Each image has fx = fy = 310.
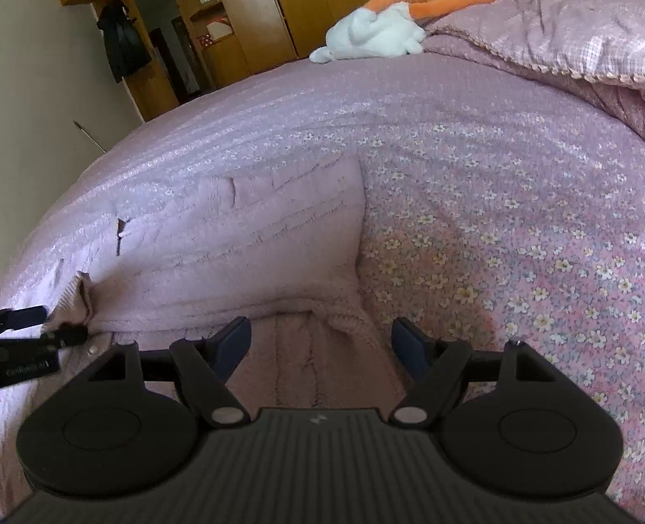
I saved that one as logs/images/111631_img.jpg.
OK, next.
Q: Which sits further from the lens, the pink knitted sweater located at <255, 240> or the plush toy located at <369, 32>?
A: The plush toy
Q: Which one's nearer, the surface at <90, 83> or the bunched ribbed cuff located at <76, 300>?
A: The bunched ribbed cuff located at <76, 300>
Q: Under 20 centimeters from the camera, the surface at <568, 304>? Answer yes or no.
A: Yes
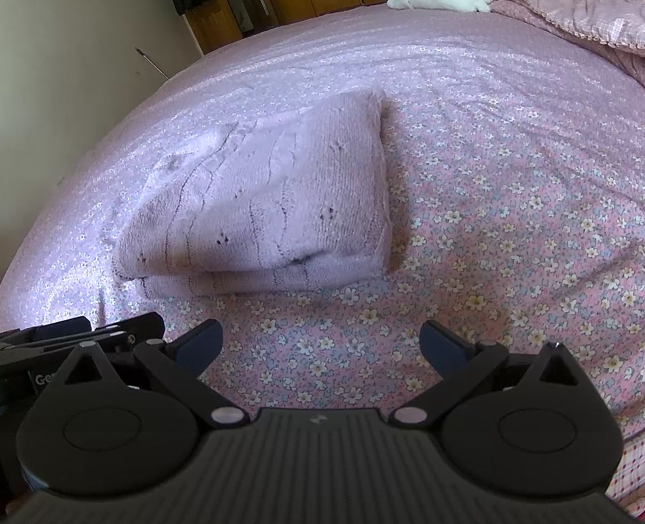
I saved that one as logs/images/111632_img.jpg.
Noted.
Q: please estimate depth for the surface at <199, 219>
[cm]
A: 20.0 centimeters
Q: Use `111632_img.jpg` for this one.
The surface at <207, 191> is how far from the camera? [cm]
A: 22.3 centimeters
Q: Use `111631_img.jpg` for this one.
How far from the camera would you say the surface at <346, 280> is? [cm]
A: 18.1 centimeters
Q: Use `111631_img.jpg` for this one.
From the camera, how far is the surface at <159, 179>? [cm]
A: 44.2 centimeters
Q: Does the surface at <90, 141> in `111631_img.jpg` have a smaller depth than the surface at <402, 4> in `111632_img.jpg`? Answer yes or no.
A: No
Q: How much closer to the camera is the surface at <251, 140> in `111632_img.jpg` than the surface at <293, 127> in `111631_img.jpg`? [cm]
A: 15.2 centimeters
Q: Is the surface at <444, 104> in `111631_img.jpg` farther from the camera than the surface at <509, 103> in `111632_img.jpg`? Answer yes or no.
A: Yes
